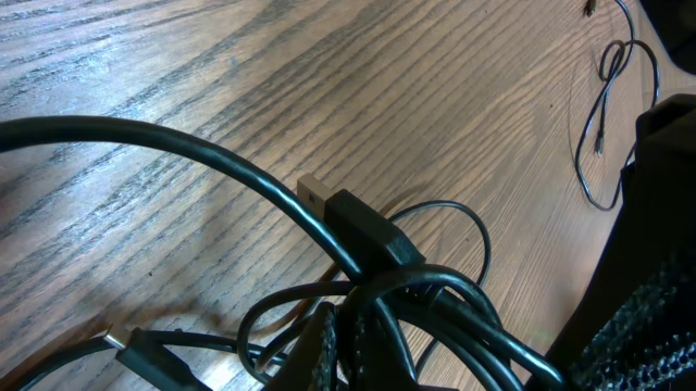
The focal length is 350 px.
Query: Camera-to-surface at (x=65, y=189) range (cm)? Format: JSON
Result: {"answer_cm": 10.9}
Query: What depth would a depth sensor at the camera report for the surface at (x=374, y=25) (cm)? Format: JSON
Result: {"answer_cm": 19.6}
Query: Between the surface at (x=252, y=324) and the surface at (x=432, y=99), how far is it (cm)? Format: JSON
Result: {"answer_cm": 17.5}
